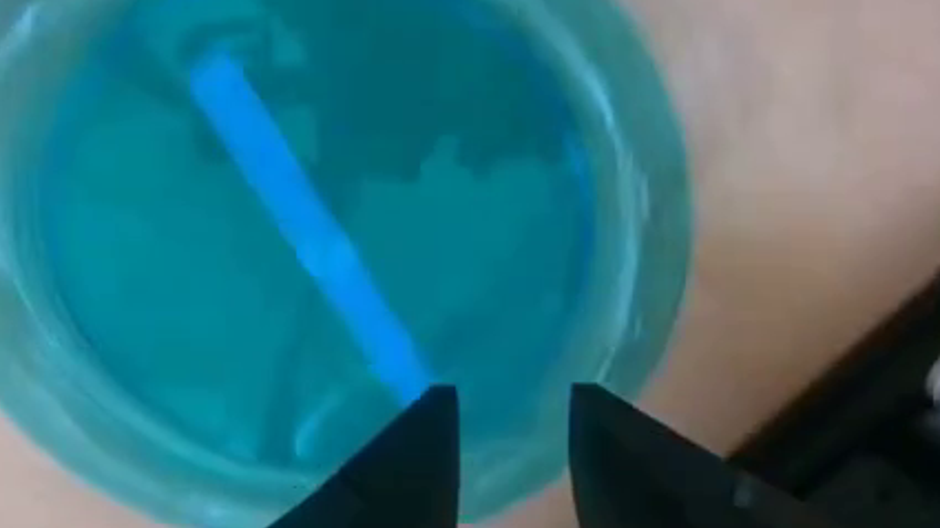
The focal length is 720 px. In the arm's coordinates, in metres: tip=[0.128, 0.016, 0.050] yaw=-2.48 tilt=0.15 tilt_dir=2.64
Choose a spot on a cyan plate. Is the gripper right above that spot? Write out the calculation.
Cyan plate: pixel (301, 197)
Spot straight below the gripper: (470, 234)
Offset right in the image ≈ -0.037 m
Offset up in the image ≈ 0.010 m
Image right, in the arm's axes = (cos(yaw), sin(yaw)) = (cos(-2.48), sin(-2.48)) = (-0.789, -0.614)
Image up, in the arm's axes = (-sin(yaw), cos(yaw)) = (0.614, -0.789)
Move = offset right · image right + offset up · image up = -0.037 · (-0.789, -0.614) + 0.010 · (0.614, -0.789) = (0.035, 0.015) m
Target = tip + move = (0.128, 0.016) + (0.035, 0.015) = (0.163, 0.031) m
Length of the move = √(0.035² + 0.015²) = 0.038 m
Lined up (within 0.02 m)? 0.038 ≥ 0.02, so no
